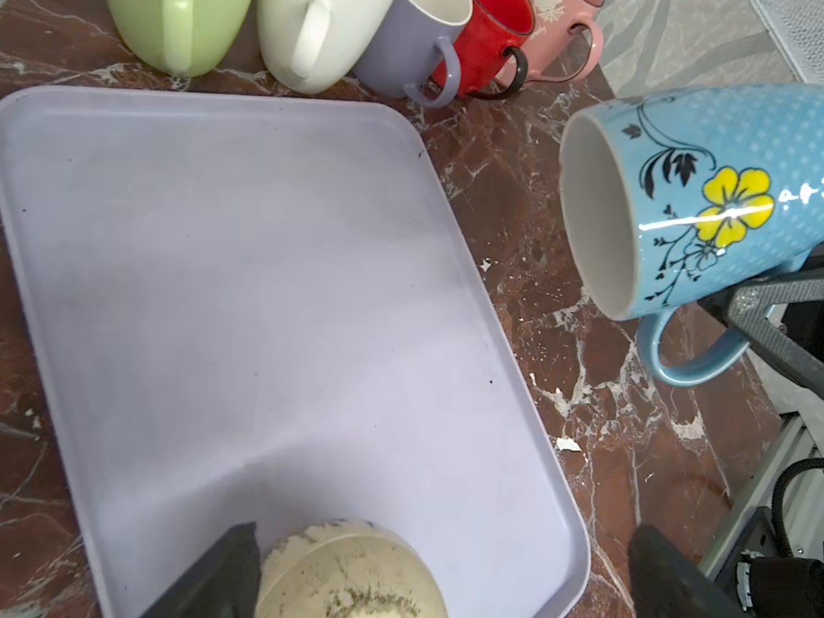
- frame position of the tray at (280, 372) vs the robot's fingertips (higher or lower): higher
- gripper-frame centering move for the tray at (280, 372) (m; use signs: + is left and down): [+0.096, +0.068]
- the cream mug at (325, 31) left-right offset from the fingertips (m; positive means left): +0.069
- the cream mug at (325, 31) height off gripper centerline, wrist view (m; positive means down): -0.100
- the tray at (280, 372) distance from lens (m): 0.264
